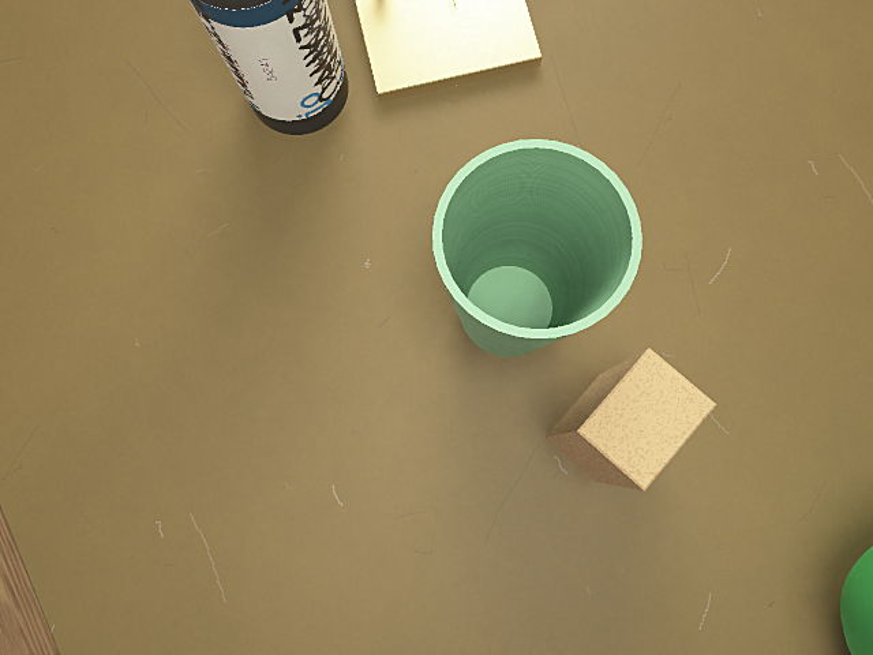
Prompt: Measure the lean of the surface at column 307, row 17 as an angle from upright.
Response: 0°

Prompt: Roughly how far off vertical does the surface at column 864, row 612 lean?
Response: 10°

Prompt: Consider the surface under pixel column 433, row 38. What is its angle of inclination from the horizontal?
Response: 0°

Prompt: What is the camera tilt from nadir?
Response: 11°

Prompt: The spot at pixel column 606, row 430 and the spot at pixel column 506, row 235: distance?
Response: 4 inches

